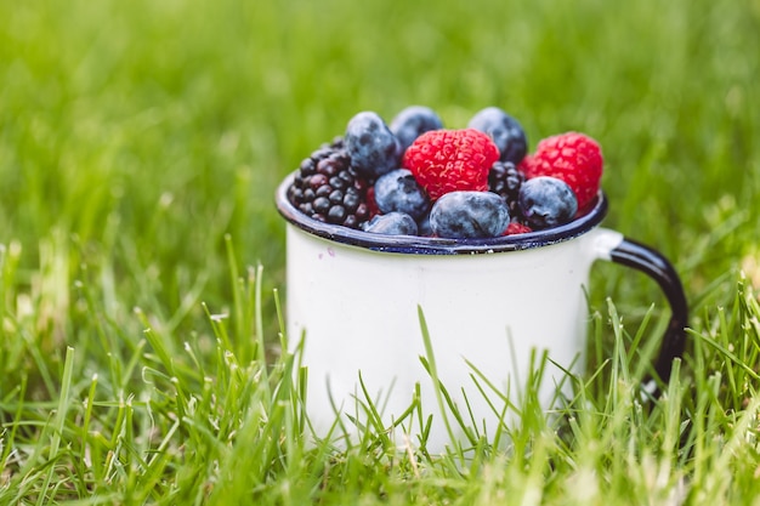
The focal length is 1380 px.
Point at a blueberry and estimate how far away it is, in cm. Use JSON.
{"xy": [469, 215], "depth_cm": 31.7}
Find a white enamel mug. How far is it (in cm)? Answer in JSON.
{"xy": [459, 317], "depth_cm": 32.6}
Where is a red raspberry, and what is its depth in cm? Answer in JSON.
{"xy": [451, 160], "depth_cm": 33.4}
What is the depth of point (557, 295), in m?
0.337
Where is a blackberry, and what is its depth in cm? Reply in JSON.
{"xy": [330, 187], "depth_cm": 33.9}
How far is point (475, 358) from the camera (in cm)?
33.1
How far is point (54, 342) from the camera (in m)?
0.414
